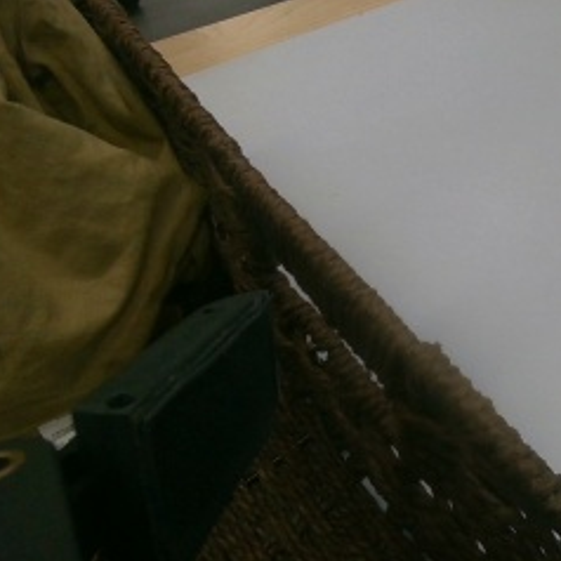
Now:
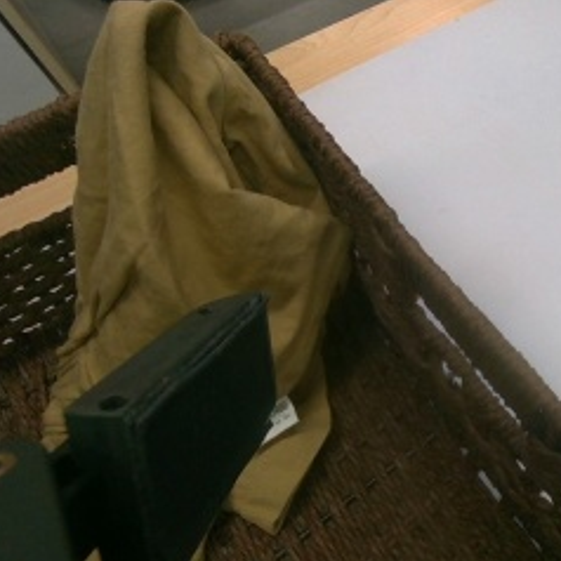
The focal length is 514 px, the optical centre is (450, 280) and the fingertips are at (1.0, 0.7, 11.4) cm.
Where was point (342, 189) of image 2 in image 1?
[189, 136]
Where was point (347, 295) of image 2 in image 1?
[208, 276]
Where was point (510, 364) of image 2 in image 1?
[377, 320]
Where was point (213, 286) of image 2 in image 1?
out of view
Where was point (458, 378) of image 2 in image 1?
[323, 353]
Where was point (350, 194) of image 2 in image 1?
[197, 140]
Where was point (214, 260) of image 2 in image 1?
out of view
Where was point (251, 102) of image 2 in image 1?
[58, 16]
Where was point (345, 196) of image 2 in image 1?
[194, 146]
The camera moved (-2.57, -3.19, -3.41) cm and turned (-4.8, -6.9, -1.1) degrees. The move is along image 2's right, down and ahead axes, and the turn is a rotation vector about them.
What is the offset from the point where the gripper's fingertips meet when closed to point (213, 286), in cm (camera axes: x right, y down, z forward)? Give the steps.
In image 1: out of view, so can't triangulate
Depth ≈ 20.5 cm
Right of the camera = (x − centre x) × depth / focal length = (213 − 450) × 20.5 / 514 = -9.5 cm
Down from the camera = (y − centre y) × depth / focal length = (286 − 280) × 20.5 / 514 = 0.2 cm
Offset = (right, down, depth) − fingertips = (-9.5, 0.2, 20.5) − (1.0, 0.7, 11.4) = (-10.5, -0.5, 9.1) cm
Between the fingers? no
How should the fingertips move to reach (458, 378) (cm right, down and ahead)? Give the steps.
In image 1: (323, 353)
Lens distortion: small
With the camera's turn undone = (323, 353) rotated by (4.8, 6.9, 1.1) degrees = (387, 307)
Shift in x = 387 − 458 = -71 px
Pixels from centre = 387 − 450 = -63 px
Depth = (focal length × move right − pixels from centre × move ahead) / shift = (514 × (-2.57) − (-63) × (-3.41)) / (-71) = (-1320.98 − 214.83) / (-71) = -1535.81 / (-71) = 21.6 cm
Right of the camera = (x − centre x) × depth / focal length = (458 − 450) × 21.6 / 514 = 0.3 cm
Down from the camera = (y − centre y) × depth / focal length = (378 − 280) × 21.6 / 514 = 4.1 cm
Offset = (right, down, depth) − fingertips = (0.3, 4.1, 21.6) − (1.0, 0.7, 11.4) = (-0.7, 3.4, 10.2) cm
Between the fingers? no
